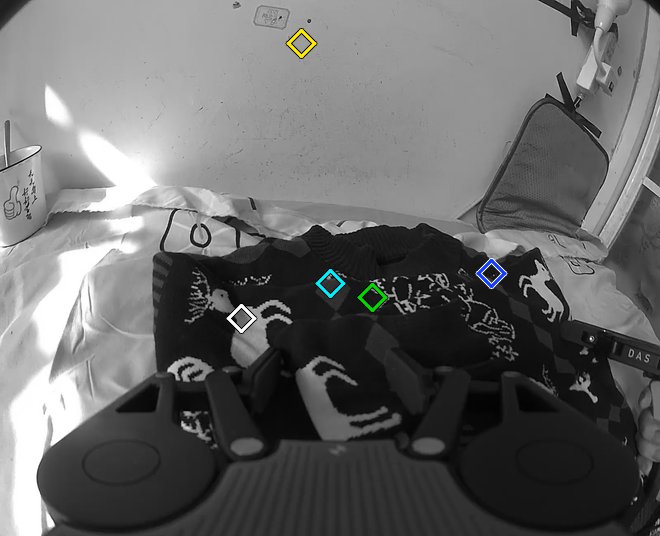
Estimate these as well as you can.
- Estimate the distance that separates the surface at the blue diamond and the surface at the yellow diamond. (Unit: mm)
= 302
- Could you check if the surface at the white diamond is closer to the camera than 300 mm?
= Yes.
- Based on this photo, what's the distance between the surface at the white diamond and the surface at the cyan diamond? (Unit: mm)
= 62
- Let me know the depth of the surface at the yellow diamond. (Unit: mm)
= 242
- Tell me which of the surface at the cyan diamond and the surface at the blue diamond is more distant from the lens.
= surface at the blue diamond
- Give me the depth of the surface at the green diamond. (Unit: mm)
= 206
